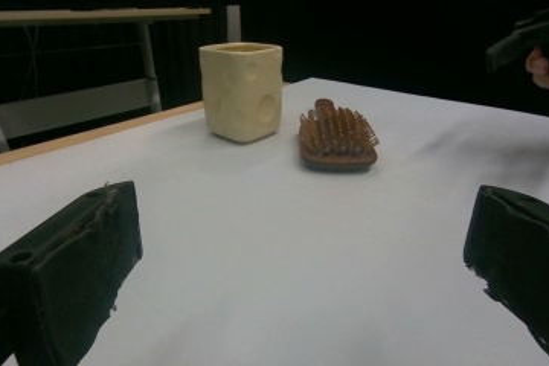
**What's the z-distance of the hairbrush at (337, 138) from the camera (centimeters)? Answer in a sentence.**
The hairbrush at (337, 138) is at a depth of 35.5 centimeters.

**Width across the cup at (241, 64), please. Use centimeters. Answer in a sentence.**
The real-world width of the cup at (241, 64) is close to 9.7 centimeters.

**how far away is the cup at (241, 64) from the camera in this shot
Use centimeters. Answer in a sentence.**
The cup at (241, 64) sits 36.5 centimeters from the camera.

